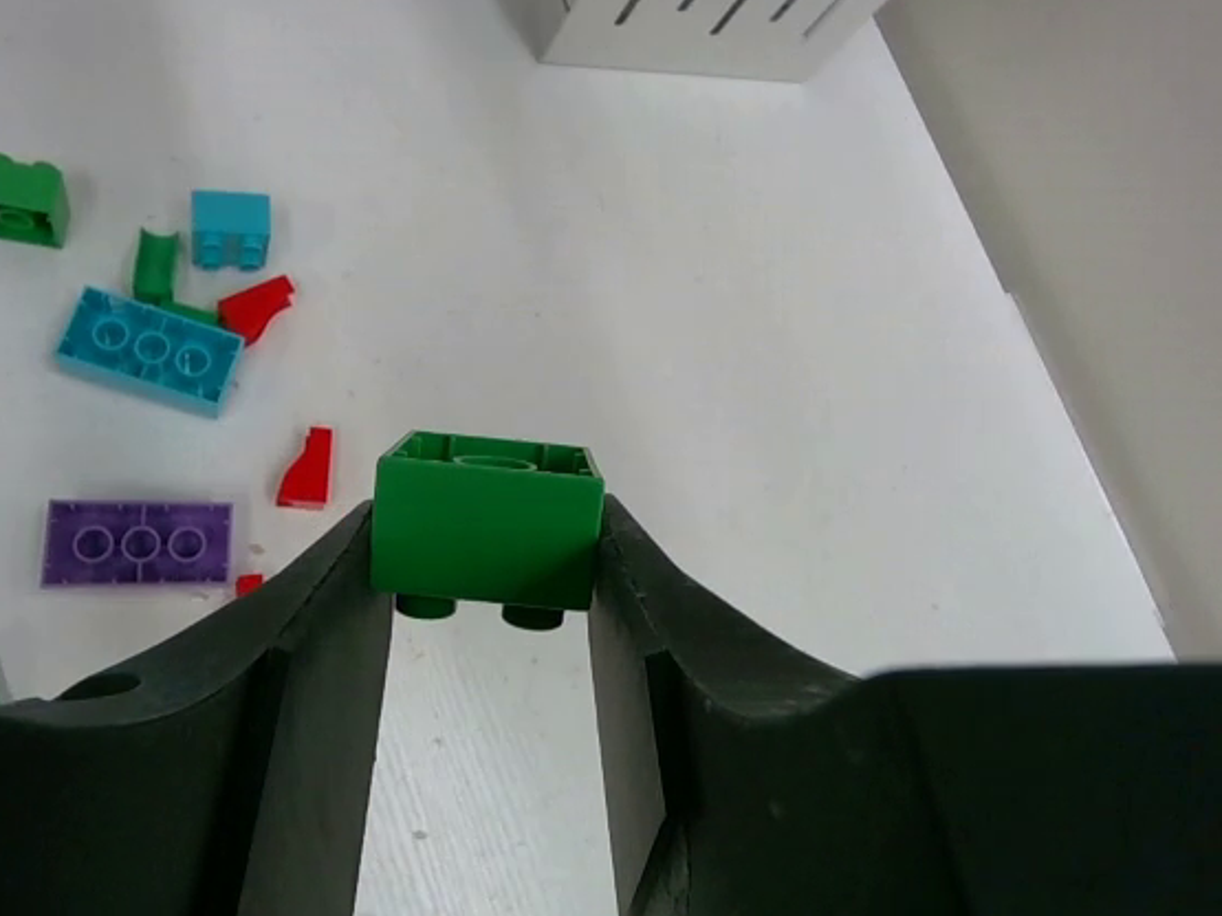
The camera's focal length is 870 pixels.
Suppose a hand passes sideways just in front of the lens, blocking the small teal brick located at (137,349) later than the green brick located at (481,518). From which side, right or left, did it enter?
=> right
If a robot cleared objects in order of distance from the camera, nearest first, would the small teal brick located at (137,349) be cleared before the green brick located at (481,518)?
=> no
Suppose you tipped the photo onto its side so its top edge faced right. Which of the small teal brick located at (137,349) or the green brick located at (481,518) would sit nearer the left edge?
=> the green brick
